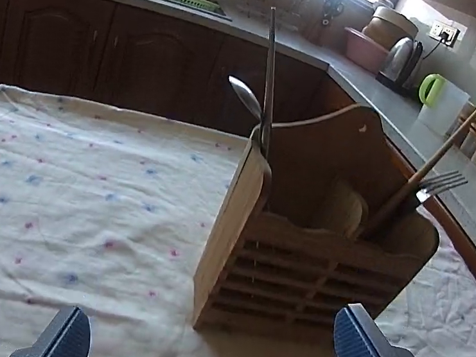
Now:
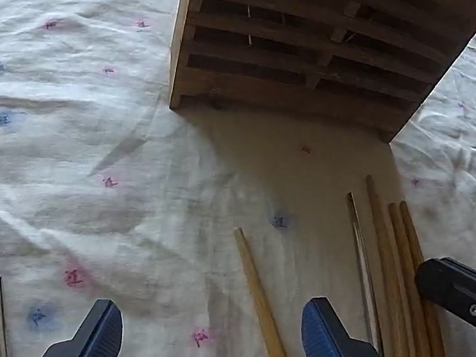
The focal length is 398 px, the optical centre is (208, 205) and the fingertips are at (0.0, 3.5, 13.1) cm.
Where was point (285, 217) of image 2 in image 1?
out of view
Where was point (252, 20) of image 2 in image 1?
[255, 285]
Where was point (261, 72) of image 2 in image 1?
[257, 313]
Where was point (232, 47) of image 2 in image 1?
[240, 299]
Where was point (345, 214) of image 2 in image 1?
out of view
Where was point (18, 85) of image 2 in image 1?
[90, 296]
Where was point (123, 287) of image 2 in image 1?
out of view
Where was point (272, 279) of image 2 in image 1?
out of view
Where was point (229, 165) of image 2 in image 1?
out of view
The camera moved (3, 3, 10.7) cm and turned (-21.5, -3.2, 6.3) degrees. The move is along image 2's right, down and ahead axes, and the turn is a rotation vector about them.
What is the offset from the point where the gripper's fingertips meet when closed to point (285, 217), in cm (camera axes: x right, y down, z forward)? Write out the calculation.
Match in image 1: out of view, so can't triangulate
Depth ≈ 17.6 cm
Right of the camera = (x - centre x) * depth / focal length = (285 - 208) * 17.6 / 398 = 3.4 cm
Down from the camera = (y - centre y) * depth / focal length = (217 - 205) * 17.6 / 398 = 0.5 cm
Offset = (right, down, depth) - fingertips = (3.4, 0.5, 17.6) - (0.0, 3.5, 13.1) = (3.4, -3.0, 4.5) cm
Between the fingers? no
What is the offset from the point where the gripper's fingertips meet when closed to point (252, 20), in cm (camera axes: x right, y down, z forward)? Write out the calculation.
Match in image 1: (255, 285)
Lens distortion: too large to triangulate
Depth ≈ 15.8 cm
Right of the camera ≈ 1.9 cm
Down from the camera ≈ -8.0 cm
Offset = (right, down, depth) - fingertips = (1.9, -8.0, 15.8) - (0.0, 3.5, 13.1) = (1.9, -11.5, 2.7) cm
Between the fingers? no
